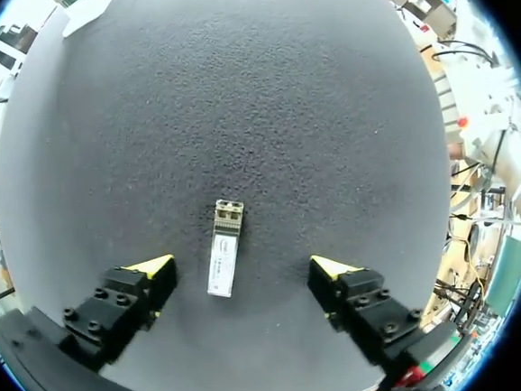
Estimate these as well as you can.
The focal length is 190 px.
Prompt: The optical module at (x=225, y=259): how wide?
Response: That'd be about 0.5 inches.

Prompt: How long would a straight line from the dark desk at (x=242, y=103) to the optical module at (x=225, y=259) be?
Response: It comes to 3.4 inches.

Prompt: How far does the optical module at (x=225, y=259) lie from the point of view of this shot?
Response: The optical module at (x=225, y=259) sits about 3.7 inches away.

